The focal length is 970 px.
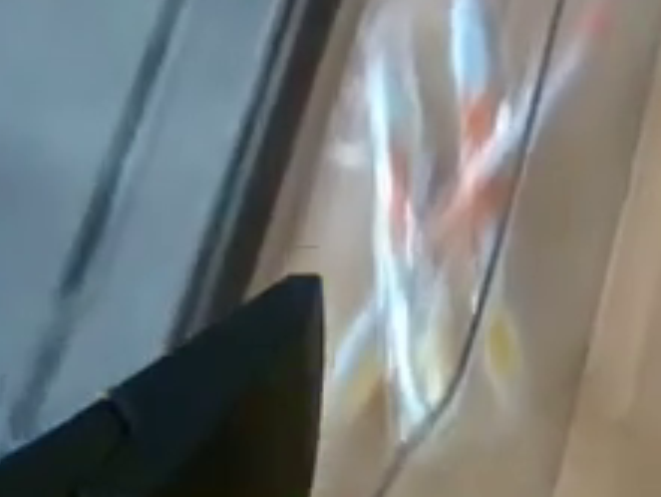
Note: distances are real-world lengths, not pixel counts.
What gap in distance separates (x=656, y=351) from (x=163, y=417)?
0.259 meters

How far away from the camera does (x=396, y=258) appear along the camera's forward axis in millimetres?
360

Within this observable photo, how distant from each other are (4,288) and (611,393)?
6.175 ft

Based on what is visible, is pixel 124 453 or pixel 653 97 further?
pixel 653 97

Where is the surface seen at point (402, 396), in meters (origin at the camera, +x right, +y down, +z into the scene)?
(0.027, 0.053, 0.355)

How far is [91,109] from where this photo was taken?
2074 millimetres

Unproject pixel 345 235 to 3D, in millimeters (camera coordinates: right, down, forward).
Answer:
(7, -6, 401)

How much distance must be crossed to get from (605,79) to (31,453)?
0.309m

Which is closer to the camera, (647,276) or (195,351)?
(195,351)

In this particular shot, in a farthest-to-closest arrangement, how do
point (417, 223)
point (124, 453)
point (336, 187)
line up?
point (336, 187)
point (417, 223)
point (124, 453)

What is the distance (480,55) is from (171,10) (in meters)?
1.723

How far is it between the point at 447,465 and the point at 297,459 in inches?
9.62

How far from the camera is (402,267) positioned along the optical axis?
1.168 ft

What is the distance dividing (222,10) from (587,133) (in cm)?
164.5

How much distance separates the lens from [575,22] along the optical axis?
0.360m

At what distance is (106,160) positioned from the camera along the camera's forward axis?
77.73 inches

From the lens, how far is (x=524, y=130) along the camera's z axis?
0.347 meters

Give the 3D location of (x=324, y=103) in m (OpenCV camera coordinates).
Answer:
(-0.001, -0.065, 0.435)

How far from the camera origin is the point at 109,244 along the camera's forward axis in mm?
1882

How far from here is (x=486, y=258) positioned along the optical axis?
34.1 centimetres

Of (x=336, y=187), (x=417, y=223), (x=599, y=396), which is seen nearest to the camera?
(x=599, y=396)

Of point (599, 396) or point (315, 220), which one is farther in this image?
point (315, 220)

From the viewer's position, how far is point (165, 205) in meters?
1.811
